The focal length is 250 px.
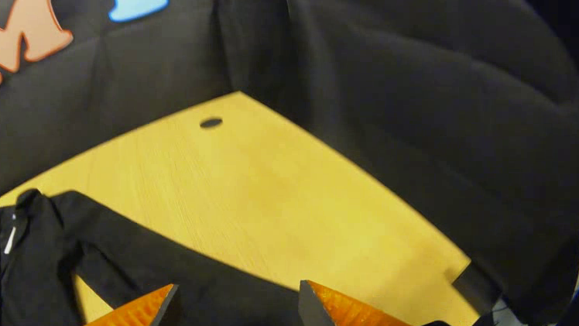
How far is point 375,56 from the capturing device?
0.752 m

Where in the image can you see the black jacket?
(11, 272)

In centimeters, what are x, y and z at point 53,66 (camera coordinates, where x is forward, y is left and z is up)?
(42.4, 59.7, 35.1)

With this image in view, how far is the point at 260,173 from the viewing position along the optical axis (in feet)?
1.268

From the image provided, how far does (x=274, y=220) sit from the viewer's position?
0.301 meters

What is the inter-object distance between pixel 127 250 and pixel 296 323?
0.702ft

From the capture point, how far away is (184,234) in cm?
27.4

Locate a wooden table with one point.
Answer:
(267, 195)

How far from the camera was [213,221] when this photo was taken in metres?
0.297

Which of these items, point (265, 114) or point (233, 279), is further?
point (265, 114)

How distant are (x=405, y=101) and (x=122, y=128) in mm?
876

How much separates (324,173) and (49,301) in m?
0.428

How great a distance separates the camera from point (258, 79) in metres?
0.916

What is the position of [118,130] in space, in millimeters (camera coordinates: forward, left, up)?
(647, 505, 135)

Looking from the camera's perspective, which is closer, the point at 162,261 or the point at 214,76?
the point at 162,261

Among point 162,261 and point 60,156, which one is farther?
point 60,156

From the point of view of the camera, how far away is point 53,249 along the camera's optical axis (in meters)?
0.210

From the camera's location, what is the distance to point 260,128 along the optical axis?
0.530 metres

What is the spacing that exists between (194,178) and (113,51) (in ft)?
1.777
